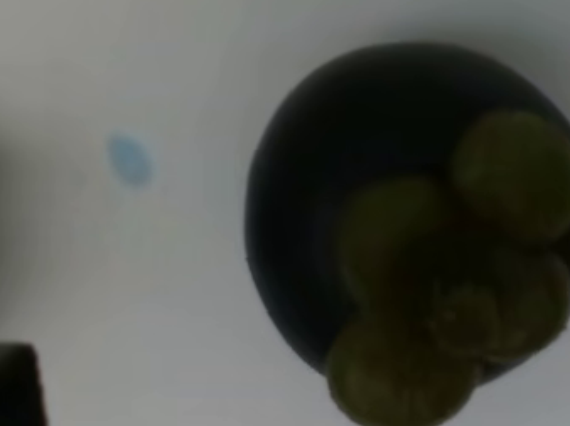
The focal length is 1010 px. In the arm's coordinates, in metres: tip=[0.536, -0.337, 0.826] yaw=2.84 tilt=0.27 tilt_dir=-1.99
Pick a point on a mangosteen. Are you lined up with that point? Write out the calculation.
Mangosteen: pixel (417, 226)
Where the gripper would land: (420, 301)
Error right in the image ~ 0.000 m
Error up in the image ~ 0.010 m
Image right, in the arm's axes = (cos(yaw), sin(yaw)) = (cos(2.84), sin(2.84)) = (-0.955, 0.297)
Image up, in the arm's axes = (-sin(yaw), cos(yaw)) = (-0.297, -0.955)
Move = error right * image right + error up * image up = 0.000 * (-0.955, 0.297) + 0.010 * (-0.297, -0.955) = (-0.003, -0.010) m
Goal = tip + move = (0.536, -0.337) + (-0.003, -0.010) = (0.533, -0.347) m
Distance to move = sqrt((-0.003)**2 + (-0.010)**2) = 0.010 m
Lined up (within 0.02 m)? 0.010 < 0.02, so yes
